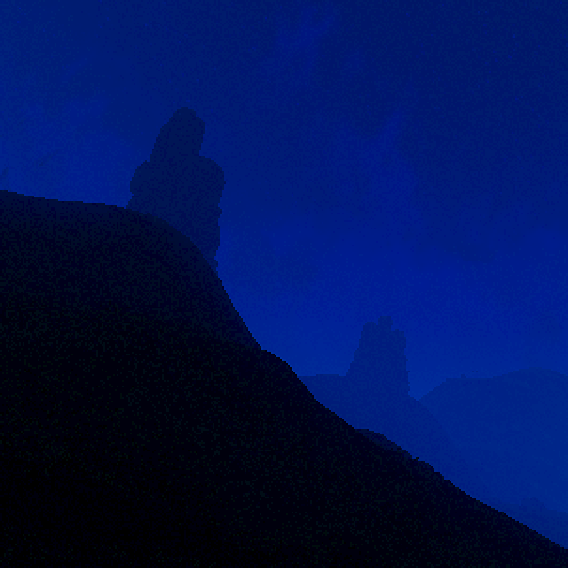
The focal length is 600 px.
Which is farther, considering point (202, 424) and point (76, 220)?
point (76, 220)

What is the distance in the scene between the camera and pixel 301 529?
74.2 feet

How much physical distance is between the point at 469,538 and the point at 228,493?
38.0 ft

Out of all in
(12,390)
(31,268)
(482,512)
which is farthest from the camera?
(31,268)

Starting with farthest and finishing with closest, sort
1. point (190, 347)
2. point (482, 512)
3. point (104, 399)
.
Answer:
point (482, 512)
point (190, 347)
point (104, 399)

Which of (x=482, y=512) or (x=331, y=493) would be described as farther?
(x=482, y=512)

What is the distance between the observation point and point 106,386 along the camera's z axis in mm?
21651

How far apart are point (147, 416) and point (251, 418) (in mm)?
5780

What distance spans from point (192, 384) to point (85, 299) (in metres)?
11.0

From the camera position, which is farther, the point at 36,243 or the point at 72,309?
the point at 36,243

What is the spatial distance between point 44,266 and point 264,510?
19337 millimetres

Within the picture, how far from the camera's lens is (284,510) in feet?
78.0

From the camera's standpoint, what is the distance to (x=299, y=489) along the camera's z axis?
2508 cm

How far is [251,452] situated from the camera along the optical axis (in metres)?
25.0

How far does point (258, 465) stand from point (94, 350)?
789cm

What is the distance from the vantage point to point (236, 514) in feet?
66.9

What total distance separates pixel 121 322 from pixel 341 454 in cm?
1149

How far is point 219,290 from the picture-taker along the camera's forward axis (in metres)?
46.5

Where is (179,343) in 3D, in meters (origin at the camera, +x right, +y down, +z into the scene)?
(-4.38, 2.56, 26.64)

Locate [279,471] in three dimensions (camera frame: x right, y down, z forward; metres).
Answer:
(-0.11, 7.83, 25.41)

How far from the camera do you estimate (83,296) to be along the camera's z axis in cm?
3356

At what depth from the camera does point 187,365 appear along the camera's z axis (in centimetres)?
2565

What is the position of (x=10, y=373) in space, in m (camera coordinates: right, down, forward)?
(-8.69, 2.88, 20.55)
